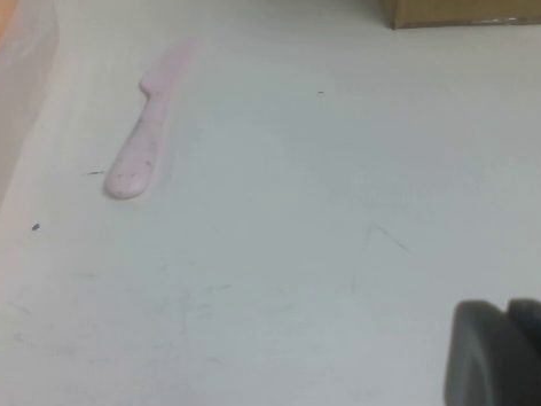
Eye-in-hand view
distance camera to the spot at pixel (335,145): 36 centimeters.
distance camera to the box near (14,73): 35 centimeters.
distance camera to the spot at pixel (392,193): 33 centimeters.
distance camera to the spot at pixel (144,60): 43 centimeters.
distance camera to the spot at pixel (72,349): 27 centimeters.
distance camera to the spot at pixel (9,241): 32 centimeters.
